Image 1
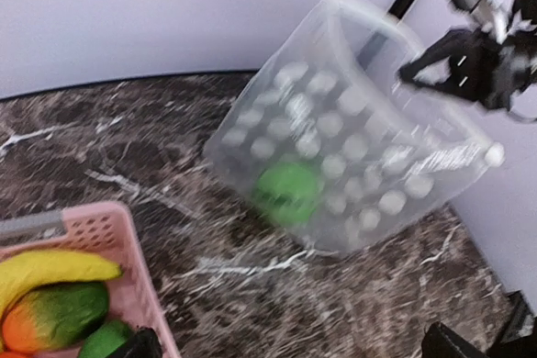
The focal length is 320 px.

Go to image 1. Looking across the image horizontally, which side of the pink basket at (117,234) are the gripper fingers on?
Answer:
Right
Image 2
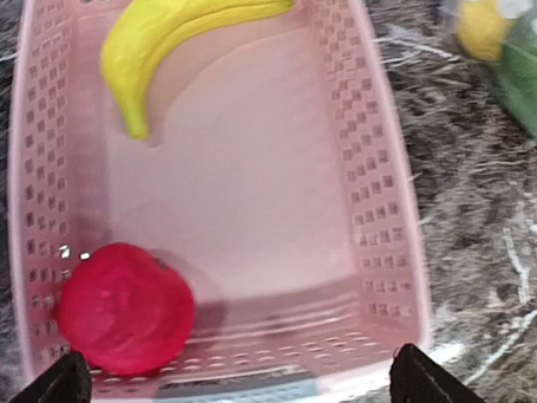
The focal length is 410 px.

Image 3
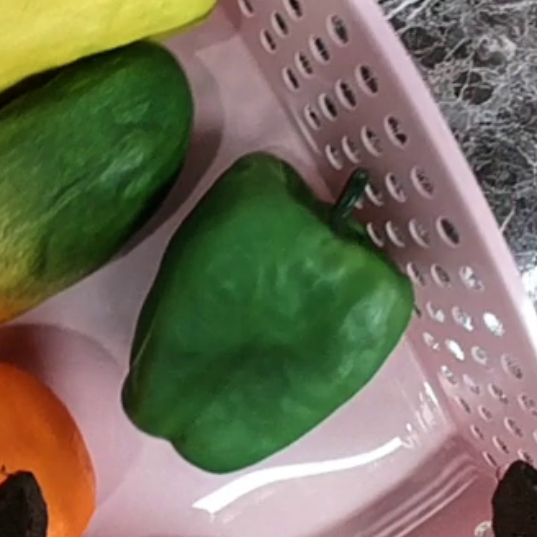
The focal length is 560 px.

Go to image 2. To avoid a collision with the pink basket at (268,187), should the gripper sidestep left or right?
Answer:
Left
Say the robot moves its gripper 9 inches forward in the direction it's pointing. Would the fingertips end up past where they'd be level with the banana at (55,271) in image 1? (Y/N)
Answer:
Y
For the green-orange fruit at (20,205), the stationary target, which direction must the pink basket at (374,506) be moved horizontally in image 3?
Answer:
Left
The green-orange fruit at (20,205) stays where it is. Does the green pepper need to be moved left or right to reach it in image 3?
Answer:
Left
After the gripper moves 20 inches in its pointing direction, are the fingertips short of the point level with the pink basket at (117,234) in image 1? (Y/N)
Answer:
N
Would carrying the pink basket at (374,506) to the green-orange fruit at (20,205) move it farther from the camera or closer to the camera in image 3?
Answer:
Closer
